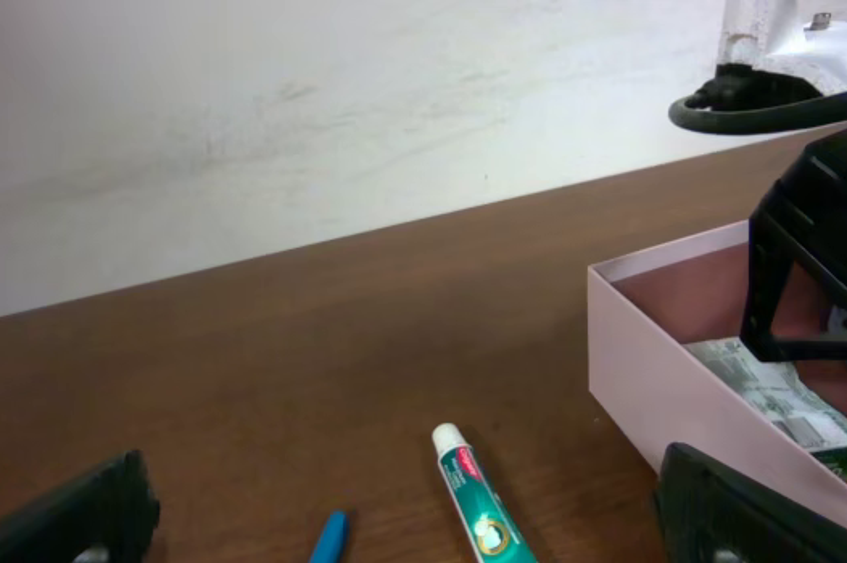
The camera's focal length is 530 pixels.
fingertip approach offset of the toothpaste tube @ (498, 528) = 10.0 cm
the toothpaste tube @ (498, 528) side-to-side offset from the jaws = right: 4.2 cm
